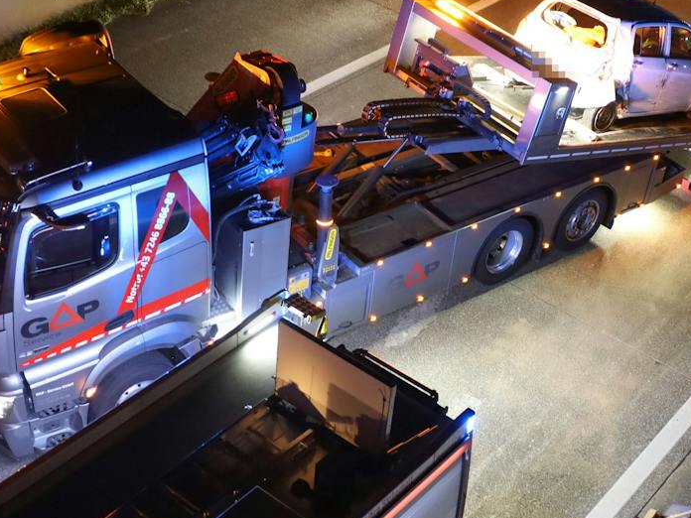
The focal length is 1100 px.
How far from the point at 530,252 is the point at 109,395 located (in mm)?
4711

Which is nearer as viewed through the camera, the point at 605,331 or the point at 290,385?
the point at 290,385

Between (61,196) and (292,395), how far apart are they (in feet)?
6.40

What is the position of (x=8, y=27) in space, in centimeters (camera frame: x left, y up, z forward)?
(429, 295, 1481)

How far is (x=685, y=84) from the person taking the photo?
39.9ft

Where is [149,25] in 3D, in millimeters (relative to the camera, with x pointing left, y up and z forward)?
(2627, 3145, 15471)

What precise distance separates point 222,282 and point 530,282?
3.71m

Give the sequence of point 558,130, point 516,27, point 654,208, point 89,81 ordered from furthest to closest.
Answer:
point 516,27 → point 654,208 → point 558,130 → point 89,81

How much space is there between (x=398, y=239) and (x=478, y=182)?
1.25m

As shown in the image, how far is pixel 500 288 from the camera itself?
36.3 ft

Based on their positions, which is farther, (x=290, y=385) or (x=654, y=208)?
(x=654, y=208)

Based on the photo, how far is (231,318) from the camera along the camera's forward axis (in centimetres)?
893

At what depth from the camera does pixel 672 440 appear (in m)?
9.41

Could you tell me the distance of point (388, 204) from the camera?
10.1 metres

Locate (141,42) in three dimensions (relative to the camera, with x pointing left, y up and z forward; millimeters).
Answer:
(2656, 2833, 15019)

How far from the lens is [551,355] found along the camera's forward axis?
10.2m

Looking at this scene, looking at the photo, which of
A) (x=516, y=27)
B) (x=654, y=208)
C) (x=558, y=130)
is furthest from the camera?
(x=516, y=27)

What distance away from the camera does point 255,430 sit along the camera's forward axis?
6.87 metres

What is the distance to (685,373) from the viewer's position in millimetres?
10156

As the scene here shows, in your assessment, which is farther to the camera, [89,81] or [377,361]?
[89,81]

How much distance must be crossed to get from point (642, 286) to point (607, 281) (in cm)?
38

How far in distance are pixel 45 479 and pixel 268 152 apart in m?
3.47

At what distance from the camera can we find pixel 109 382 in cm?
839
